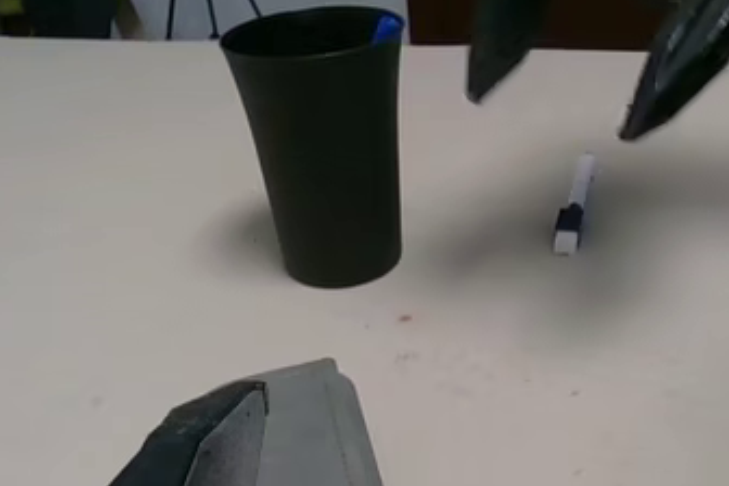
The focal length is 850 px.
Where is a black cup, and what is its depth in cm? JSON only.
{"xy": [317, 72], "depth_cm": 34.0}
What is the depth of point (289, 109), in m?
0.351
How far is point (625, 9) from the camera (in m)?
1.983
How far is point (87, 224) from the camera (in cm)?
48.7
